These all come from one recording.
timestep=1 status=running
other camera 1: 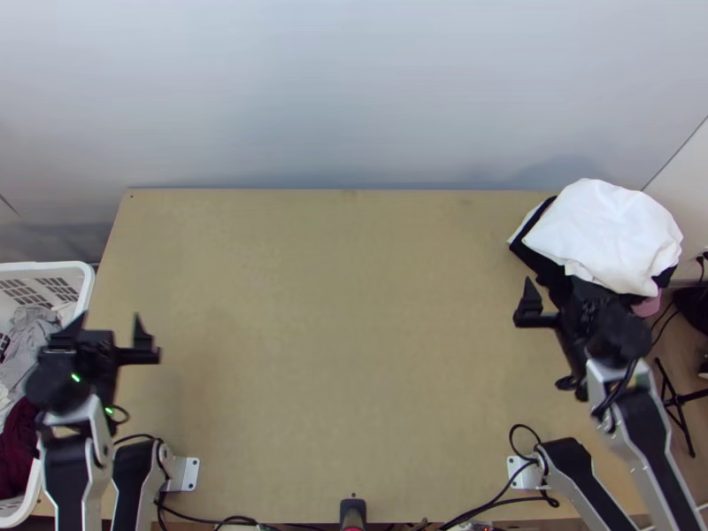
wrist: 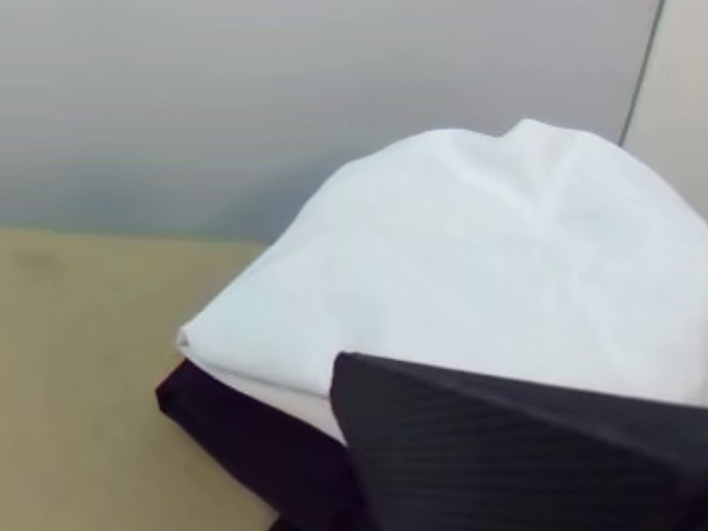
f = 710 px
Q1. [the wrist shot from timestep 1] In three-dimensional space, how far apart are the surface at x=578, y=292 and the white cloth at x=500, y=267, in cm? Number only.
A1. 3.7

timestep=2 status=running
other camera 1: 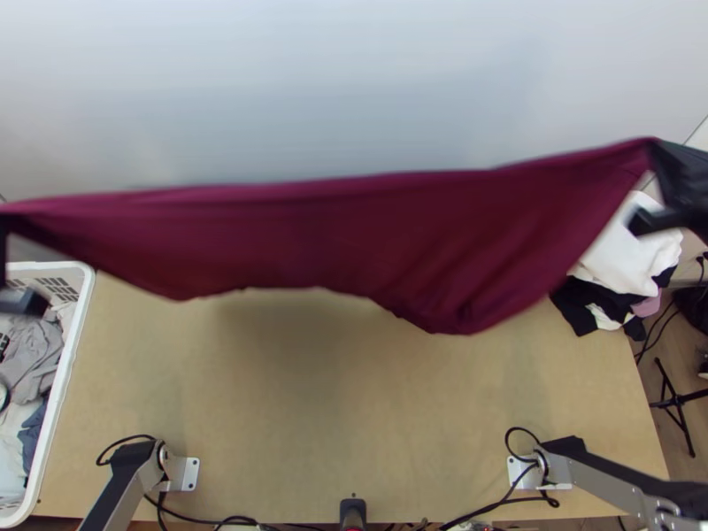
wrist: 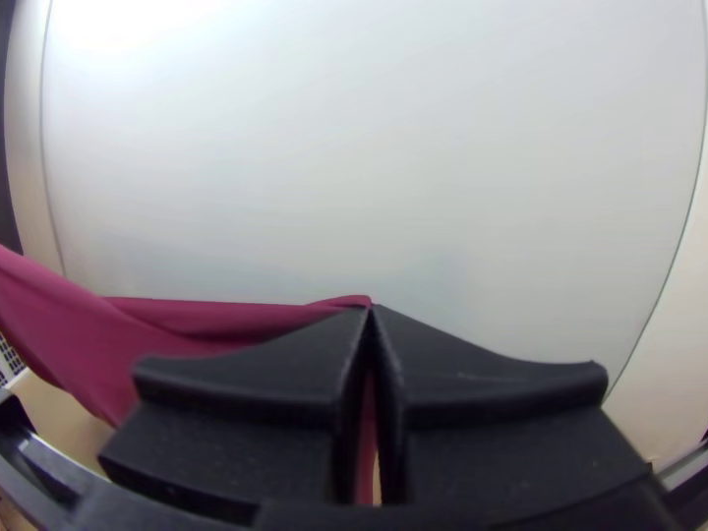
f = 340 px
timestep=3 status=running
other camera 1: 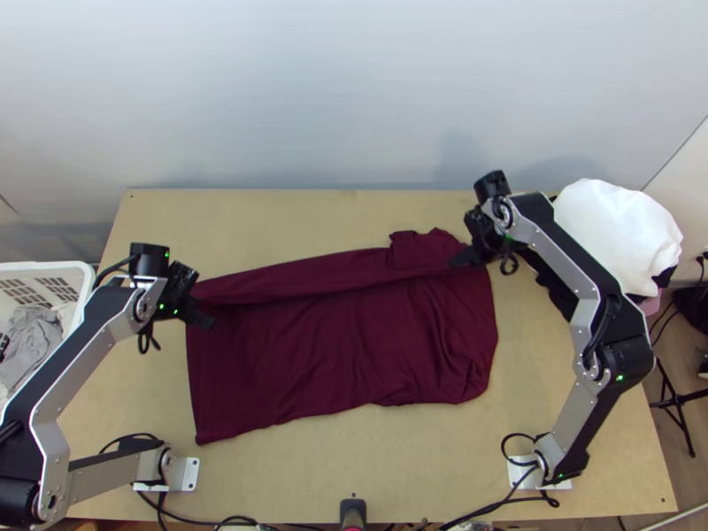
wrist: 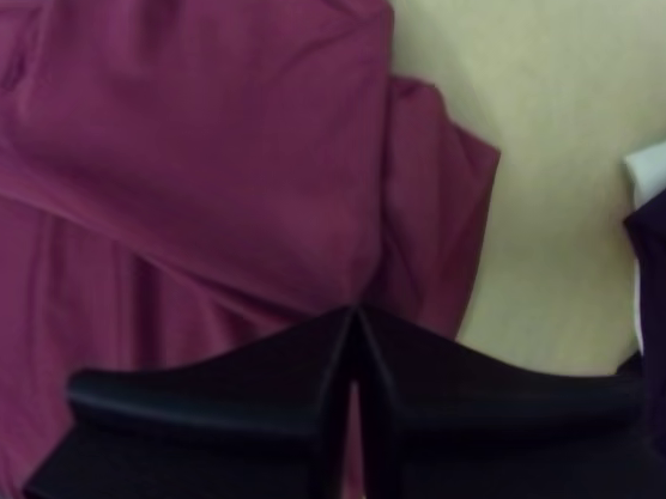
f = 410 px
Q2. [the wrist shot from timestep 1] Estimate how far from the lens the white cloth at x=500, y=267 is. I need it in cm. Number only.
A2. 30.8

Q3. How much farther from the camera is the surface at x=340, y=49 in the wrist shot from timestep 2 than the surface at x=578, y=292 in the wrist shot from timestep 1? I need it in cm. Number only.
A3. 19.6

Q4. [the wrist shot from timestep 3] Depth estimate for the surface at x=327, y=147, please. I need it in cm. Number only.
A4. 15.5

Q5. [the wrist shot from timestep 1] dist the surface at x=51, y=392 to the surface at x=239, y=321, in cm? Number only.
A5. 15.3

